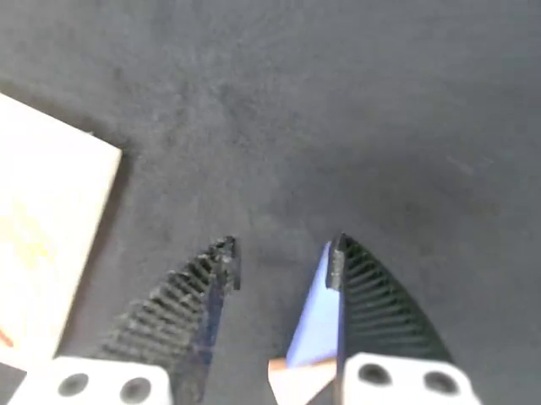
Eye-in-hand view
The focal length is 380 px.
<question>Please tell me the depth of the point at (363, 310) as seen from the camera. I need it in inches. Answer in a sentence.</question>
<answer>The depth is 3.7 in.</answer>
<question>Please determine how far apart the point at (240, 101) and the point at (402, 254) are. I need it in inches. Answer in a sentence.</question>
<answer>My estimate is 3.4 in.</answer>
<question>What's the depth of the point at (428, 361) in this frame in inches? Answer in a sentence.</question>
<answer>The camera is 3.1 in from the point at (428, 361).</answer>
